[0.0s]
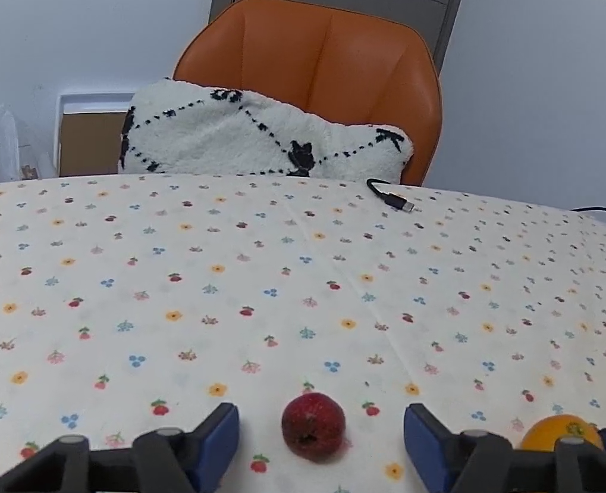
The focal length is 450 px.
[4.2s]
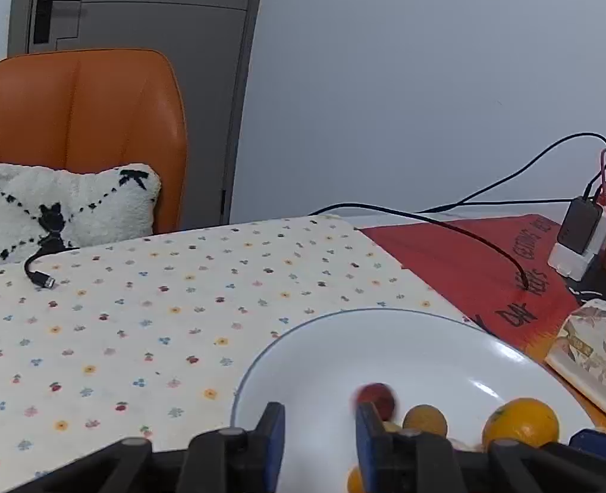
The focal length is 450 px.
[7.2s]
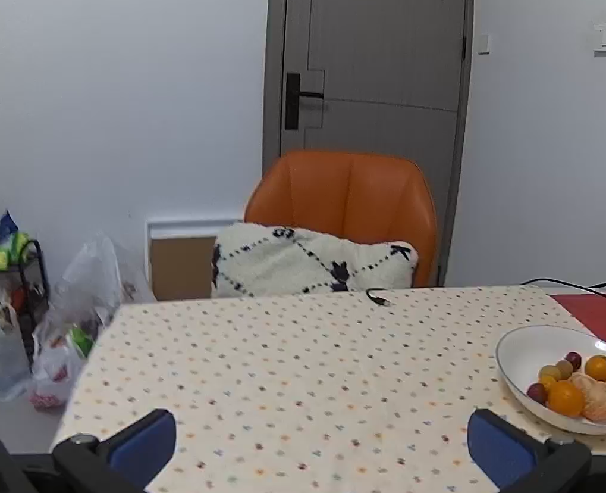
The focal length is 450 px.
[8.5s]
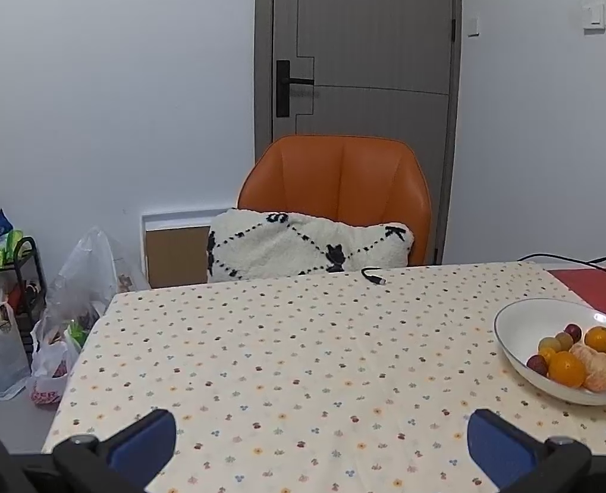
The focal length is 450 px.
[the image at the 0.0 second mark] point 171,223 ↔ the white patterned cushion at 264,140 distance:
17 inches
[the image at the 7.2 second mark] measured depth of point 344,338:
22 inches
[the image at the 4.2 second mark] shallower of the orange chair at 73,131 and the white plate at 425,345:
The white plate
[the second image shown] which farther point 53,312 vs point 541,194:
Point 541,194
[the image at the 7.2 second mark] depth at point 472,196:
74 inches
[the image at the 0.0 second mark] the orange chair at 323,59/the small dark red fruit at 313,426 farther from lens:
The orange chair
